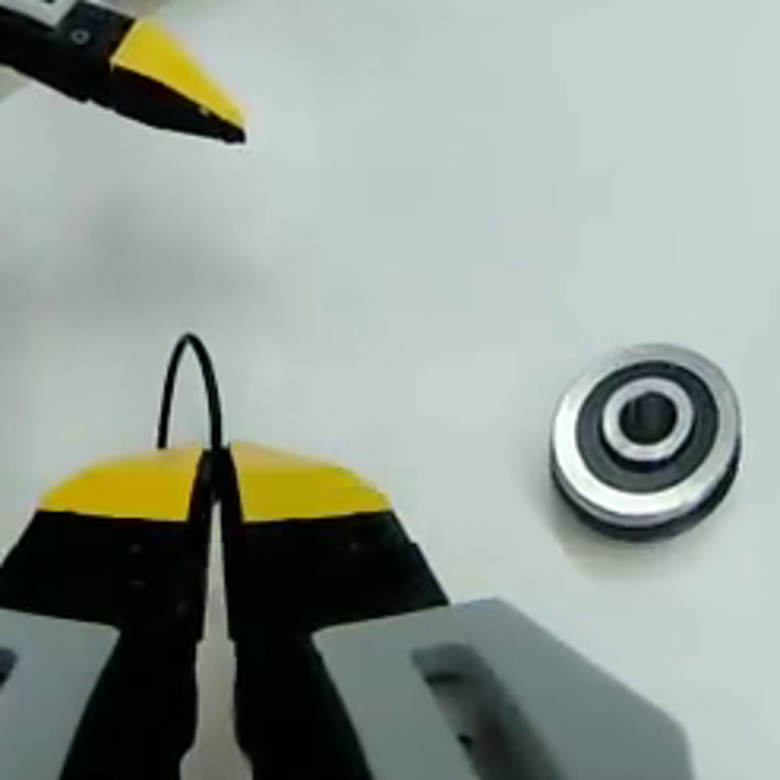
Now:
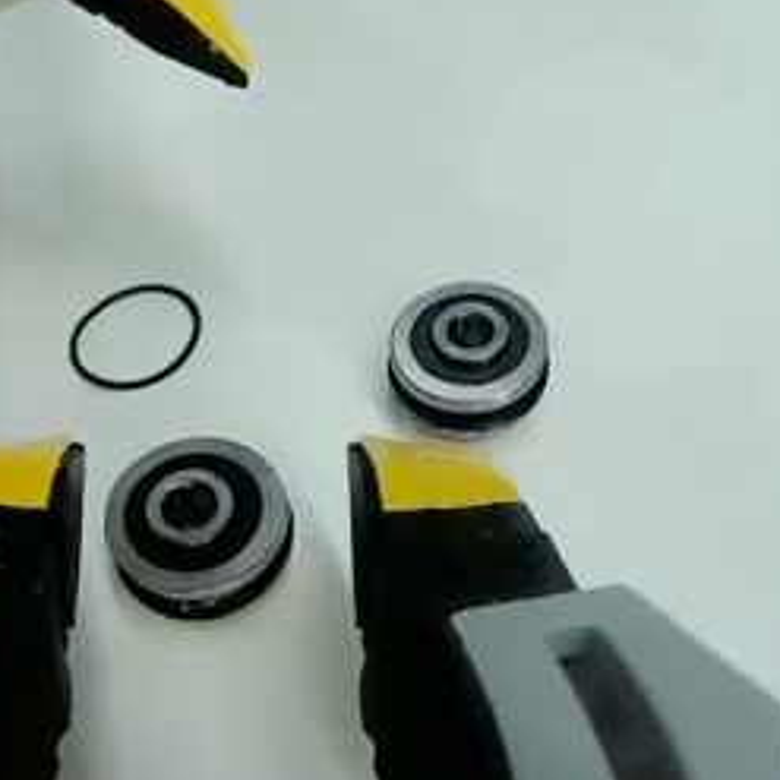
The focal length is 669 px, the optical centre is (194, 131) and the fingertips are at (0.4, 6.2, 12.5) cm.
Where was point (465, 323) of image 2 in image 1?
[640, 407]
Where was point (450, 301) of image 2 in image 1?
[618, 379]
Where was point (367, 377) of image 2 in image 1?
[519, 466]
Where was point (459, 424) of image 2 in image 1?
[637, 536]
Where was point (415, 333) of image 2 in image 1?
[581, 427]
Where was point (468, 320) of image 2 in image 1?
[644, 402]
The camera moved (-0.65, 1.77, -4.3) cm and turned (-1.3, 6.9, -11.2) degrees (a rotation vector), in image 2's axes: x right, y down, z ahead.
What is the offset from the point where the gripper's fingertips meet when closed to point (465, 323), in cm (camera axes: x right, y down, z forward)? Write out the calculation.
Same point in image 1: (640, 407)
Lens distortion: too large to triangulate
Depth by eye ≈ 15.7 cm
Right of the camera ≈ 7.0 cm
Down from the camera ≈ 4.9 cm
From the fingertips = (right, down, depth) - fingertips = (7.0, 4.9, 15.7) - (0.4, 6.2, 12.5) = (6.6, -1.3, 3.2) cm
Between the fingers? no
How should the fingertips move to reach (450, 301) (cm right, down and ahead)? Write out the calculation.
Same point in image 1: (618, 379)
Lens distortion: too large to triangulate
Depth by eye ≈ 16.6 cm
Right of the camera ≈ 6.8 cm
Down from the camera ≈ 4.5 cm
From the fingertips = (right, down, depth) - fingertips = (6.8, 4.5, 16.6) - (0.4, 6.2, 12.5) = (6.4, -1.7, 4.1) cm
Between the fingers? no
